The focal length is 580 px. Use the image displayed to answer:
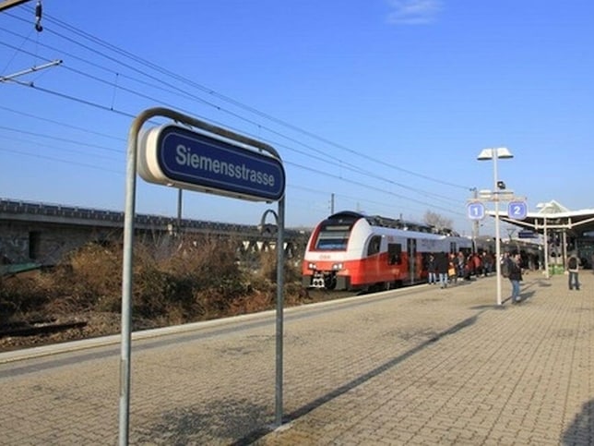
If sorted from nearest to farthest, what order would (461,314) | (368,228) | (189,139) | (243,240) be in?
(189,139) → (461,314) → (368,228) → (243,240)

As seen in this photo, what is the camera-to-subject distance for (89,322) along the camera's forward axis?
1605 cm

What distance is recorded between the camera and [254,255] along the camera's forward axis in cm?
2927

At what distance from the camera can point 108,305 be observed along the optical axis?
17.8m

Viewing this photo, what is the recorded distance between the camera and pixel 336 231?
1019 inches

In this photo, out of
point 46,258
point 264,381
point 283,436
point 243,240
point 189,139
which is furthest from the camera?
point 46,258

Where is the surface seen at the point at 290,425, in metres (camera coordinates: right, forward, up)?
(-0.06, 5.53, -1.92)

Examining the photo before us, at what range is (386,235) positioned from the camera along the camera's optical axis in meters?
27.1

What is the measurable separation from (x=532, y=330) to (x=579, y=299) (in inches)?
342

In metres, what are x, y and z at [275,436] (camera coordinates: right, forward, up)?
(-0.19, 5.19, -1.90)

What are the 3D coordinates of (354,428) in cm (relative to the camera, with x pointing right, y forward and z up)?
(54, 542, -192)

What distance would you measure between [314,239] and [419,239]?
836 centimetres

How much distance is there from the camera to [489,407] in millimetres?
6131

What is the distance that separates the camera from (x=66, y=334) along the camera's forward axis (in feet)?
47.5

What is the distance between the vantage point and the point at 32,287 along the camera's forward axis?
18521 millimetres

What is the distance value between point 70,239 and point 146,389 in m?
47.2

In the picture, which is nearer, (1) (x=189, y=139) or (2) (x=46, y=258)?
(1) (x=189, y=139)

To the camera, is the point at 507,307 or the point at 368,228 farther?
the point at 368,228

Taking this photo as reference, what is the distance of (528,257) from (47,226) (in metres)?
45.4

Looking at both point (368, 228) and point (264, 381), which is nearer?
point (264, 381)

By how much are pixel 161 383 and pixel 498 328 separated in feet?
26.0

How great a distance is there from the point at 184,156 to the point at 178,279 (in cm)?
1641

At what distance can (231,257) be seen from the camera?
2477cm
